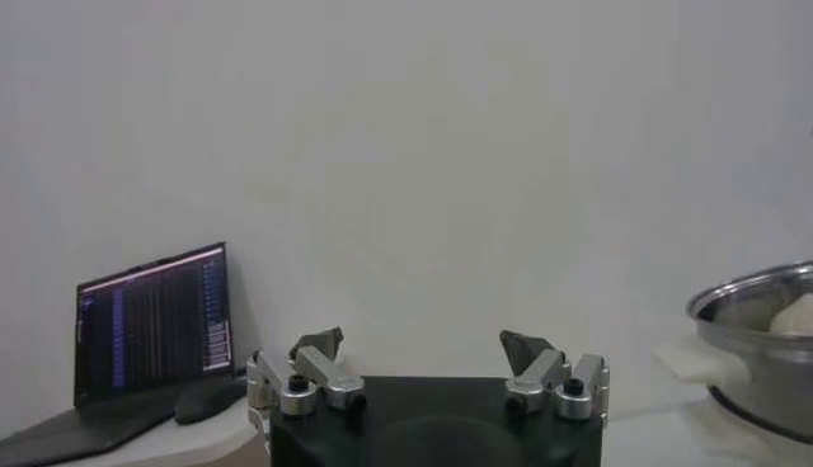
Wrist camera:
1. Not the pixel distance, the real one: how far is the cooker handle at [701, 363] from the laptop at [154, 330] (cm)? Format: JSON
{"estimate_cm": 85.9}
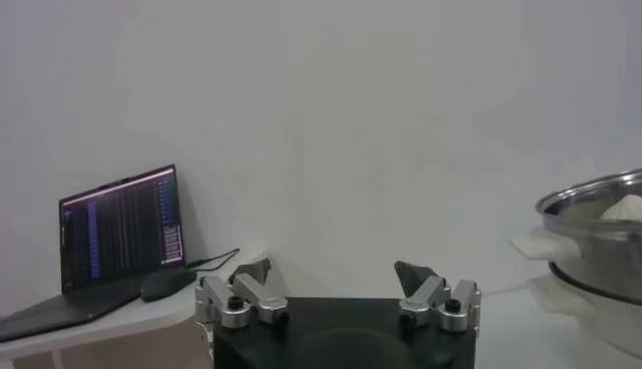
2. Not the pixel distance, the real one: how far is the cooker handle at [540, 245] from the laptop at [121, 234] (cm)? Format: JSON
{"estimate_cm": 85.5}
